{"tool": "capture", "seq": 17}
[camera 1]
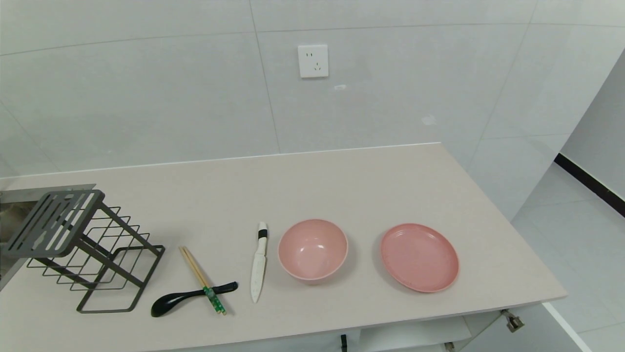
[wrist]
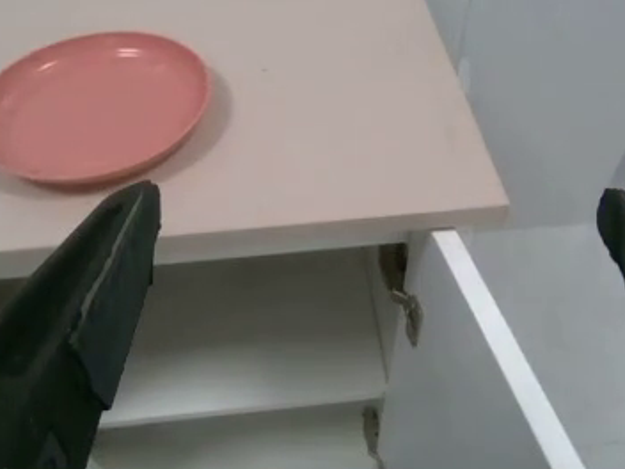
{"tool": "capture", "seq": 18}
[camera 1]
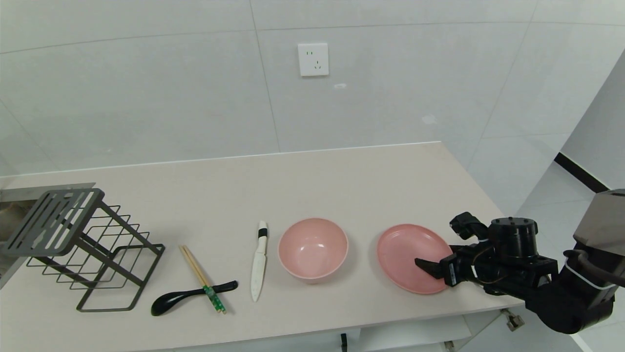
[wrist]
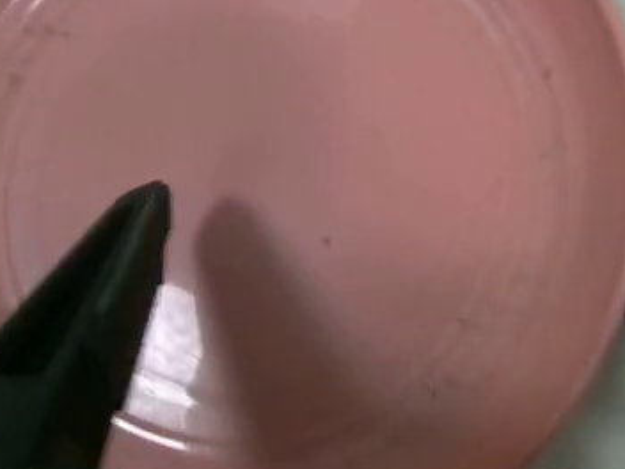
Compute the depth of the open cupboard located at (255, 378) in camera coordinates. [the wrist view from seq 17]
72.1 cm.
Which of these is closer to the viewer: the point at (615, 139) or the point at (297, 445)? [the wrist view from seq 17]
The point at (297, 445).
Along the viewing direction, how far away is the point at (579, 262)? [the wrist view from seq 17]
127.3 cm.
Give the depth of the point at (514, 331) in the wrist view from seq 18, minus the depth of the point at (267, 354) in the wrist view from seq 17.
-60.1 cm.
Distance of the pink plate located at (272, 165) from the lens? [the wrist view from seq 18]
15.9 cm.
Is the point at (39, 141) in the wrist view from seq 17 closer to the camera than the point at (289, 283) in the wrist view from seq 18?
No.
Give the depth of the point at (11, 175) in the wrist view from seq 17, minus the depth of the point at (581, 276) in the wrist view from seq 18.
28.6 cm.
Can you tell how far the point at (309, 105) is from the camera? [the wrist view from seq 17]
46.6 cm.
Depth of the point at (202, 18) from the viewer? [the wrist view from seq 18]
16.7 cm.
